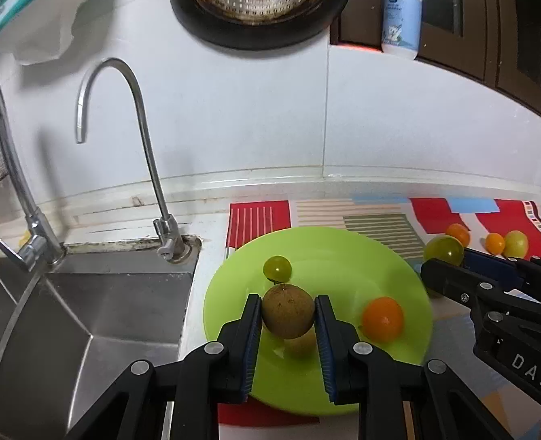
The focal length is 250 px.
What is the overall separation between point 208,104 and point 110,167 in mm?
199

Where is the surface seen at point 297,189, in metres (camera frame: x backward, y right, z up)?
(-0.374, 0.040, 0.047)

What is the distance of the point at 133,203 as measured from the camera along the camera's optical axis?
375 mm

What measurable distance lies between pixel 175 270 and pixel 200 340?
5.07 inches

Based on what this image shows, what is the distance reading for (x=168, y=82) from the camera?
28.7 centimetres

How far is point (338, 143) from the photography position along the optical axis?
35.2 centimetres

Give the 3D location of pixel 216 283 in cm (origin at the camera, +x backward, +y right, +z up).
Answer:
(-24.1, -5.5, -6.3)

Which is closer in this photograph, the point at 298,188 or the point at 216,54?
the point at 216,54

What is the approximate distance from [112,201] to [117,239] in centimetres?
7.1

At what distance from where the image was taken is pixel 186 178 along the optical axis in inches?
14.66

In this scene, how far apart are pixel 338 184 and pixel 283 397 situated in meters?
0.308

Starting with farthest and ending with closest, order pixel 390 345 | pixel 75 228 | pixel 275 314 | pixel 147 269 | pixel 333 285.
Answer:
pixel 75 228 > pixel 147 269 > pixel 333 285 > pixel 390 345 > pixel 275 314

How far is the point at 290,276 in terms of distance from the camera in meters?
0.258

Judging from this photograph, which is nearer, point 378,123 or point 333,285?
point 333,285

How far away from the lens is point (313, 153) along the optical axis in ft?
1.184

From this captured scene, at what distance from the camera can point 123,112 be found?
0.302m

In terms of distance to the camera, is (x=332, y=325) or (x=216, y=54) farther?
(x=216, y=54)

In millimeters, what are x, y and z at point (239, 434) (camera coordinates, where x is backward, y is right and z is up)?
(-130, -26, -153)

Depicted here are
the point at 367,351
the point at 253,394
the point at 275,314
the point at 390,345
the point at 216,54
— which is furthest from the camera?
the point at 216,54

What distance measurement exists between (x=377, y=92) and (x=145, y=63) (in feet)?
1.089

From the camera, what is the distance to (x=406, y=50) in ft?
0.883

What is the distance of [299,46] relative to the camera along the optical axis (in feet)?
0.884

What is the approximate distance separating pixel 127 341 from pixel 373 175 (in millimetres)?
560
